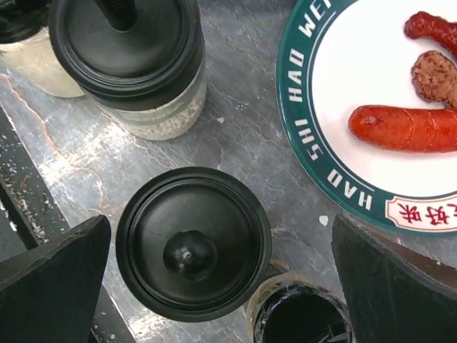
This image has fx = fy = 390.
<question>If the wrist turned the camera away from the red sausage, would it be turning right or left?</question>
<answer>left</answer>
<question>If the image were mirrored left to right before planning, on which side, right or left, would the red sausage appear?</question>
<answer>left</answer>
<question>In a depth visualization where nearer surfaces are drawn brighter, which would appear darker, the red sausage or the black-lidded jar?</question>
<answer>the red sausage</answer>
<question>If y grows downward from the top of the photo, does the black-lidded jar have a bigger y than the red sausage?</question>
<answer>yes</answer>
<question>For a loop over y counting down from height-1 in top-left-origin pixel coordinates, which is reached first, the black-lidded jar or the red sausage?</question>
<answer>the black-lidded jar</answer>
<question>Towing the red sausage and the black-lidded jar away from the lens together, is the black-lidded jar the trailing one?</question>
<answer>yes</answer>
